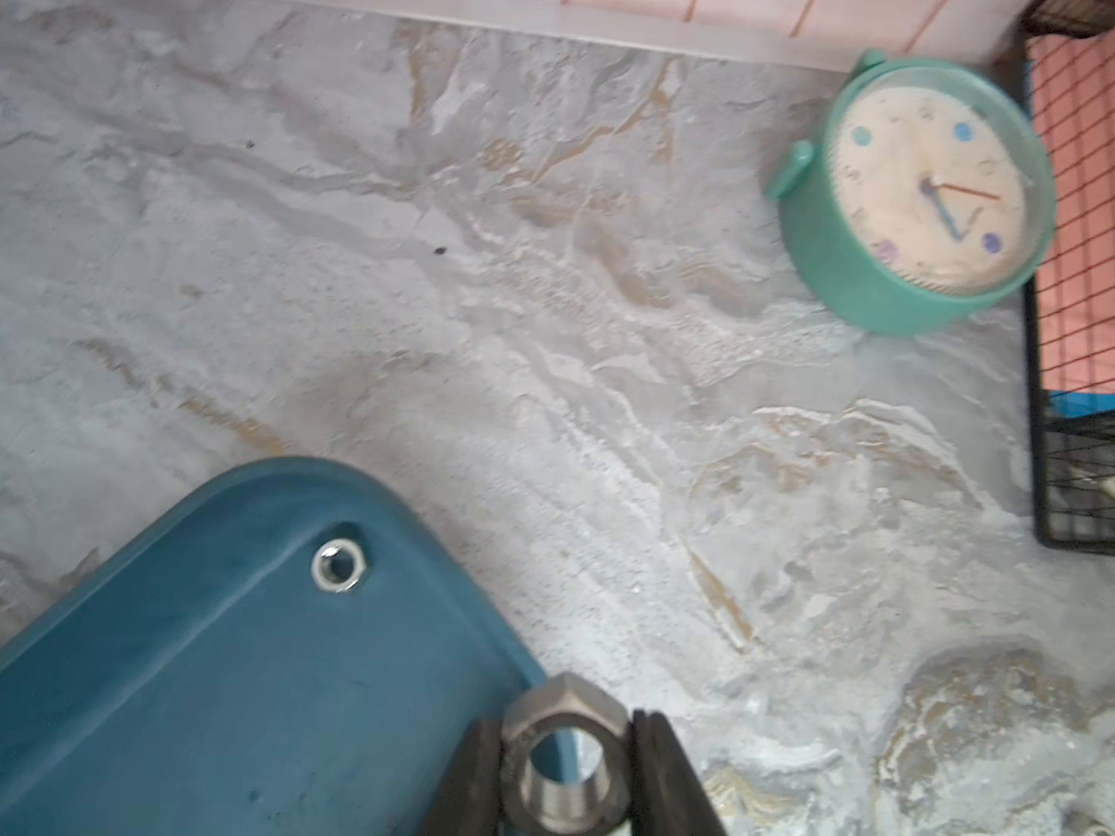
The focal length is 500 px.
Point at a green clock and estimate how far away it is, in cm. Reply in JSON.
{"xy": [915, 196], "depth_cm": 24.3}
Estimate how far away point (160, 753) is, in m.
0.201
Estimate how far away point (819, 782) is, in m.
0.228
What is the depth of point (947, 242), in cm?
24.0
